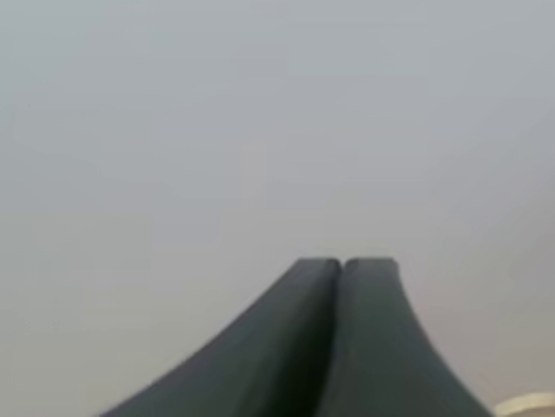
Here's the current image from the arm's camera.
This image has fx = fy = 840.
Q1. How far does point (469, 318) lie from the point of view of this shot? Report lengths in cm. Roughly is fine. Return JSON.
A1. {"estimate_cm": 49}

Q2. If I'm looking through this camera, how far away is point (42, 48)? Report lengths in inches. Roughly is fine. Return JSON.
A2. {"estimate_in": 19}

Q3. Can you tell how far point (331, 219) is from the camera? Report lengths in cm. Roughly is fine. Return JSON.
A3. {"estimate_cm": 48}

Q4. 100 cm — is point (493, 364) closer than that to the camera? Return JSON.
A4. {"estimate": true}

